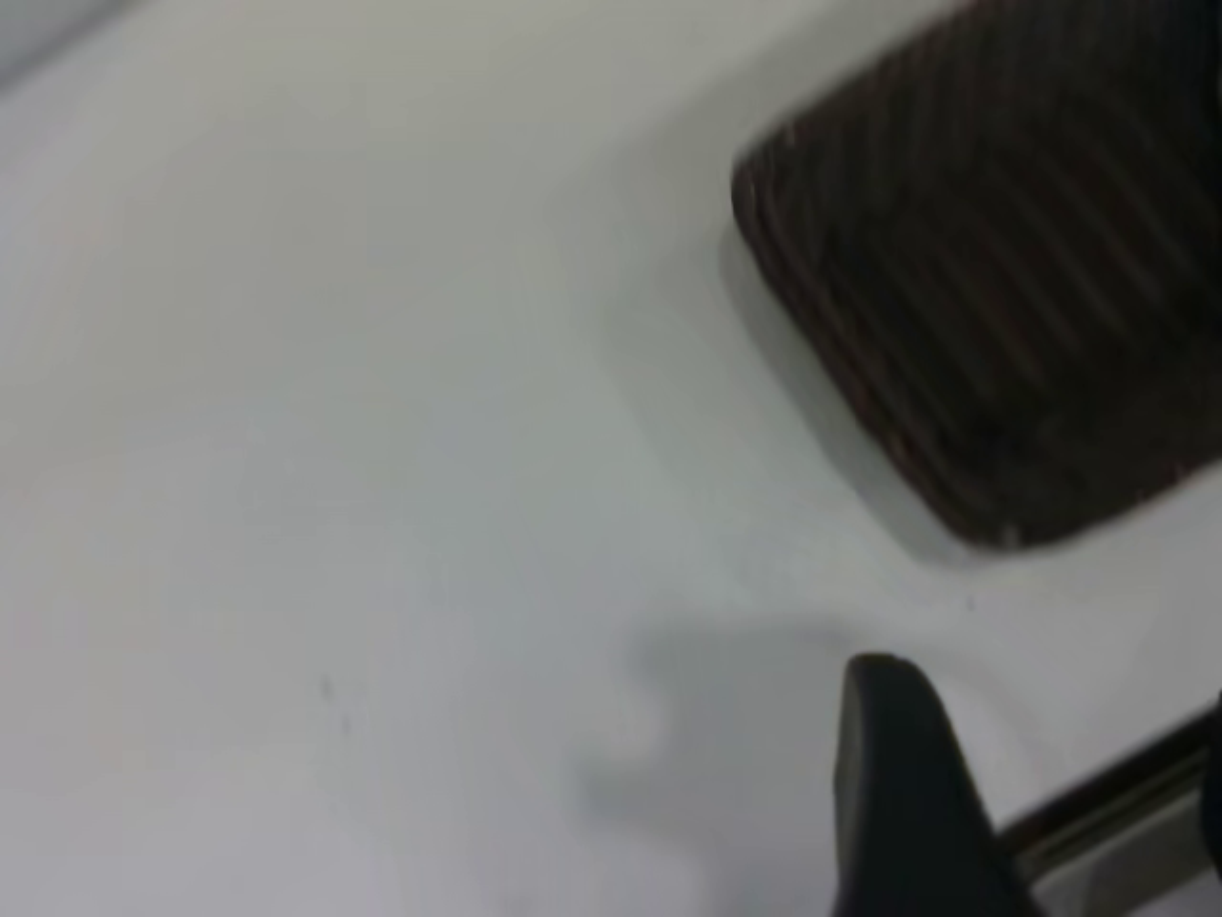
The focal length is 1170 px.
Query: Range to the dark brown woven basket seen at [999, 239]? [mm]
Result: Estimated at 522 millimeters.
